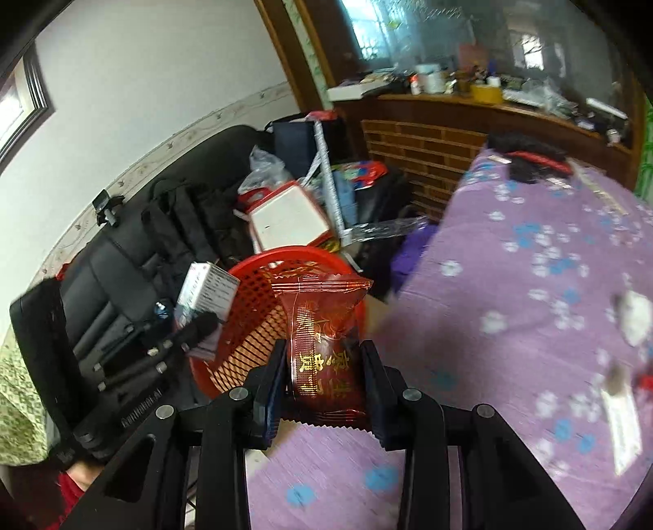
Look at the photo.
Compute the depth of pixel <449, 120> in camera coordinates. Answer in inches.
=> About 24.4 in.
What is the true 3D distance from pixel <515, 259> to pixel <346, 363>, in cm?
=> About 28.1 cm.
